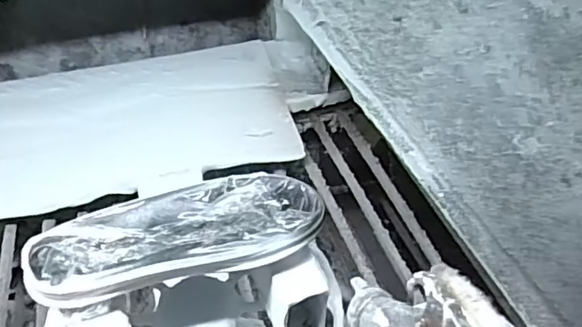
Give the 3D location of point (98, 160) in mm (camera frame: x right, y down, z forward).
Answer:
(-382, -5, 1077)

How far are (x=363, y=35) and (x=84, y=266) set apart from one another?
71.1 centimetres

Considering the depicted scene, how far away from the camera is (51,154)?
43.34 inches

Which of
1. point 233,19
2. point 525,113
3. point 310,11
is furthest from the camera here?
point 233,19

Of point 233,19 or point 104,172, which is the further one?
point 233,19

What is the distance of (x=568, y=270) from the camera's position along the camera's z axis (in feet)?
1.95

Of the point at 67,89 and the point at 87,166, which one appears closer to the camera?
the point at 87,166

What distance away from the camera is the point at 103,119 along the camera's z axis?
1.15m

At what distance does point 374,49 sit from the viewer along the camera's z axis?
3.114 feet

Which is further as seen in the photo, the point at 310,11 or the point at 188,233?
the point at 310,11

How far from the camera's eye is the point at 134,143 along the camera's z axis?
1.09m

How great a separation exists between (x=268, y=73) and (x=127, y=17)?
679mm

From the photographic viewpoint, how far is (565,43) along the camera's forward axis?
52.7cm

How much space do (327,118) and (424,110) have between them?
1.539 feet

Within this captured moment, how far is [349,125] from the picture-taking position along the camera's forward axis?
4.066 feet

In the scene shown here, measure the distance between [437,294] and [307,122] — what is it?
999 millimetres

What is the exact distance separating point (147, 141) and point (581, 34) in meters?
0.81

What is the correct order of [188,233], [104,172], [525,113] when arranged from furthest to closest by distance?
[104,172], [525,113], [188,233]

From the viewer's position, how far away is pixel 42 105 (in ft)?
3.92

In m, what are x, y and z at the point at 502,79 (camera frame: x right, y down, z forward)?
(0.248, -0.098, 0.637)

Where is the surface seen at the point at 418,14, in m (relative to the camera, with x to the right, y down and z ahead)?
(0.185, -0.217, 0.790)

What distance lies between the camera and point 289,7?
1.28 metres

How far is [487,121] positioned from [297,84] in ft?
2.12
